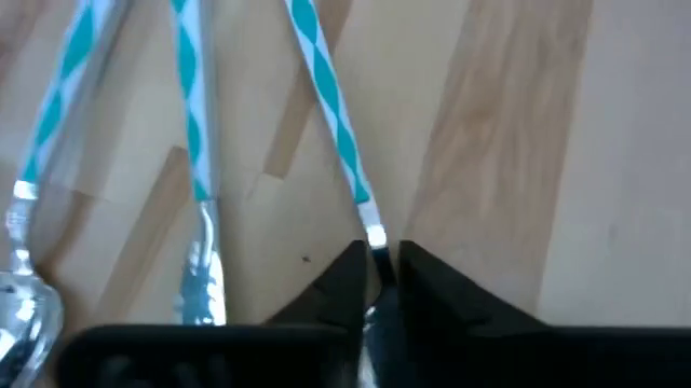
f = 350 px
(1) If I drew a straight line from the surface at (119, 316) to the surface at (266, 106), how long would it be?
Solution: 8.3 cm
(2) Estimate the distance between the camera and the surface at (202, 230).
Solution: 11.1 cm
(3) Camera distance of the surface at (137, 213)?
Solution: 11.6 cm
